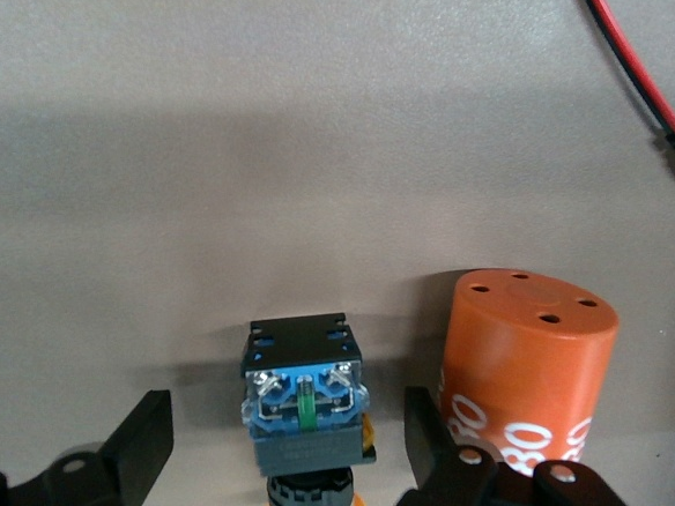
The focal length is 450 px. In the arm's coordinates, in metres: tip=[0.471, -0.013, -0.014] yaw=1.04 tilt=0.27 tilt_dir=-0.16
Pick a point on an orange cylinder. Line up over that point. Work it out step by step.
Orange cylinder: pixel (531, 337)
Where the gripper would land: (289, 403)
Offset right in the image ≈ 0.062 m
Offset up in the image ≈ 0.048 m
Image right, in the arm's axes = (cos(yaw), sin(yaw)) = (cos(1.04), sin(1.04)) = (0.506, 0.862)
Image up, in the arm's axes = (-sin(yaw), cos(yaw)) = (-0.862, 0.506)
Move = offset right * image right + offset up * image up = 0.062 * (0.506, 0.862) + 0.048 * (-0.862, 0.506) = (-0.010, 0.078) m
Goal = tip + move = (0.471, -0.013) + (-0.010, 0.078) = (0.461, 0.065) m
Length of the move = sqrt((-0.010)^2 + 0.078^2) = 0.079 m
Lined up before the move (within 0.02 m)? 0.079 >= 0.02, so no
